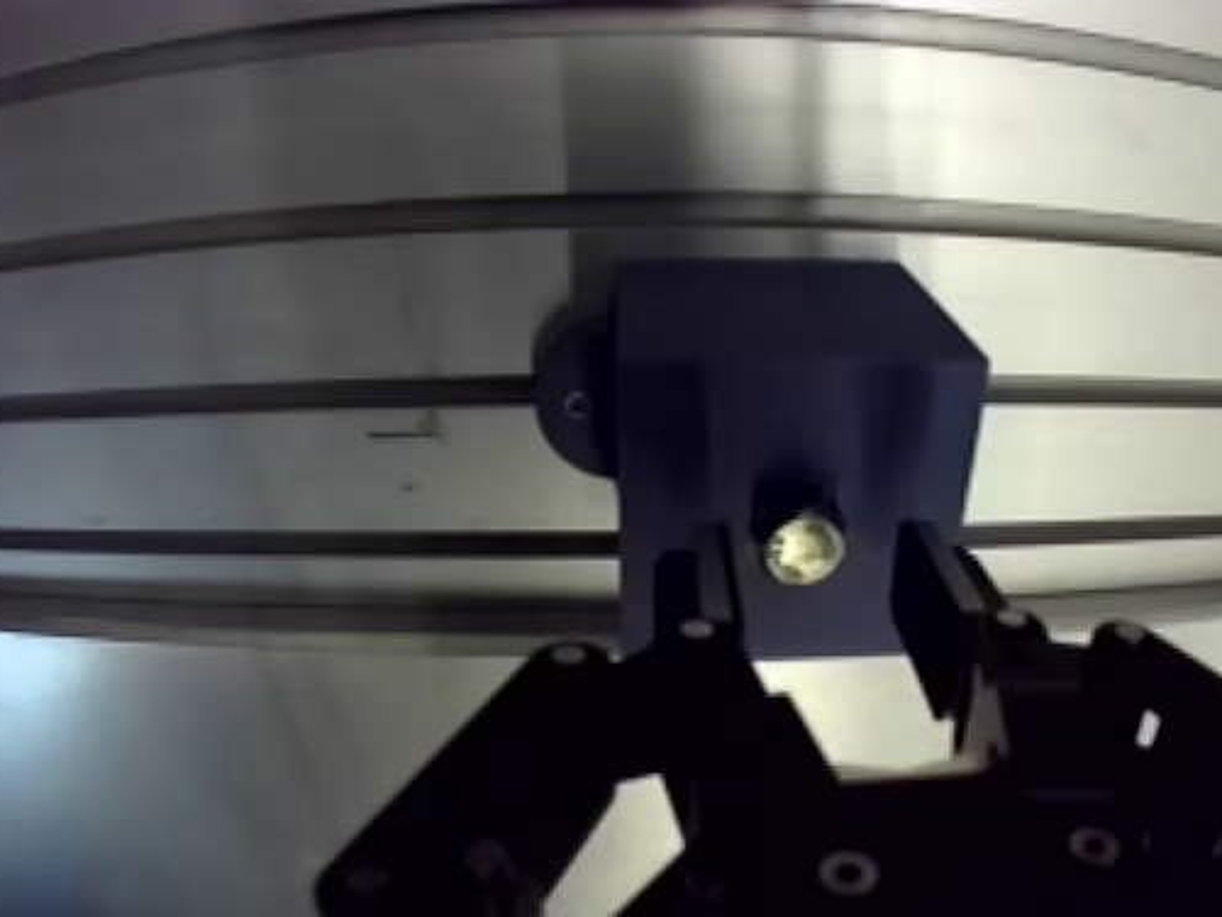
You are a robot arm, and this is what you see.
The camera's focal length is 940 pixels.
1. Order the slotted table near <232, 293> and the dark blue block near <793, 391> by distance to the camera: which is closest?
the dark blue block
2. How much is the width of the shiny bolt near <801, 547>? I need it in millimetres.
about 16 millimetres
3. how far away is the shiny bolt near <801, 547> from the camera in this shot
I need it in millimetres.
about 180 millimetres
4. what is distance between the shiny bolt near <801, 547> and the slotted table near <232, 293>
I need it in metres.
about 0.167 metres
